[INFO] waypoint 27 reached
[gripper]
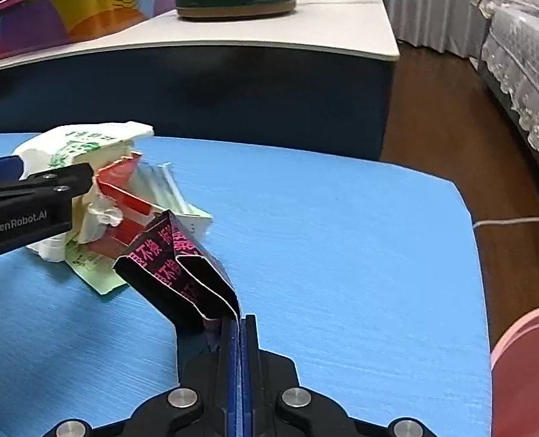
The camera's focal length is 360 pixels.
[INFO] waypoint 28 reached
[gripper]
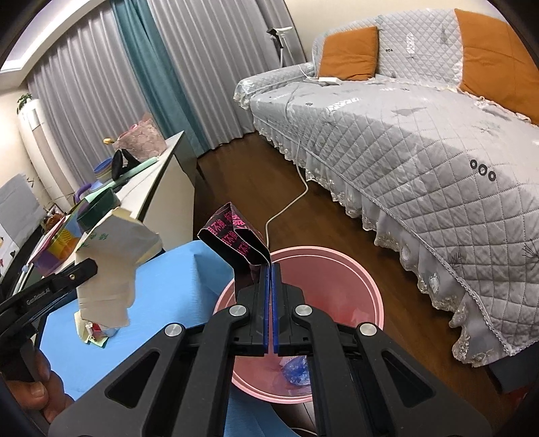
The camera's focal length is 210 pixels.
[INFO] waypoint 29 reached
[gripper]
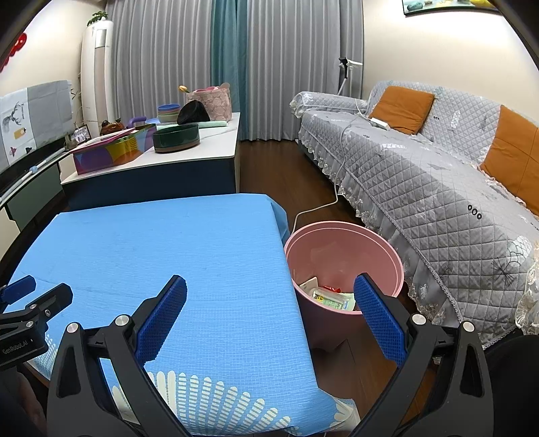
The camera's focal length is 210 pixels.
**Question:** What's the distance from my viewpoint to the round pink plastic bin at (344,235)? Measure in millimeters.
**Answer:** 475

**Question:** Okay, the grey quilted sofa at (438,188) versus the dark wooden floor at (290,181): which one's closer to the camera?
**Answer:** grey quilted sofa

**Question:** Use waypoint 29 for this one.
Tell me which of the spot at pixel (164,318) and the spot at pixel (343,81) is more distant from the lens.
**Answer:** spot at pixel (343,81)

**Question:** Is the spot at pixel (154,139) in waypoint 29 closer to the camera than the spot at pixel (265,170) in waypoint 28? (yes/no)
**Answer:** yes

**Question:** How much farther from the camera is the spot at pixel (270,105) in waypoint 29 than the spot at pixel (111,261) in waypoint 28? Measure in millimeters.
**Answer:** 1839

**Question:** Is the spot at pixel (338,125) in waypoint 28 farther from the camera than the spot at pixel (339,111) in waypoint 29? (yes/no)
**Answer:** no

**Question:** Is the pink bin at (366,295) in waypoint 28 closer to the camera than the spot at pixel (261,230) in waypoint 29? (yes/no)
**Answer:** yes

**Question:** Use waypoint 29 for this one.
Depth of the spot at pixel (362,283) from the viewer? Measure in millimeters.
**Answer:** 101

